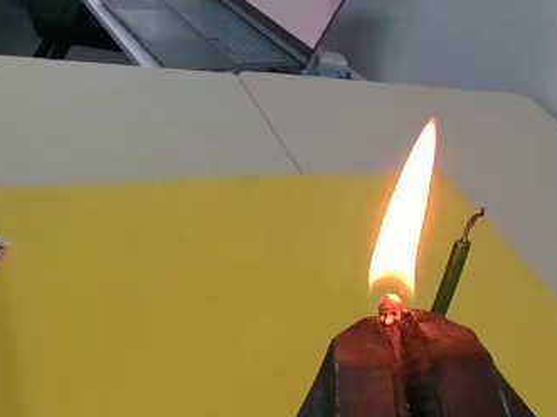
As the crow flies, the burning match located at (391,310) to the spot at (445,375) is 2.5 cm.
The camera sees the burning match located at (391,310) at a depth of 9.8 cm.
The depth of the spot at (152,29) is 114.8 cm.
Out of the spot at (527,263) and the spot at (445,375), closest to the camera is the spot at (445,375).
Comparing the spot at (426,370) and the spot at (283,10), the smaller distance from the camera belongs to the spot at (426,370).
From the lens, the spot at (433,380) is about 7.4 cm away.
The distance from the camera to the spot at (233,2) is 130.9 cm.
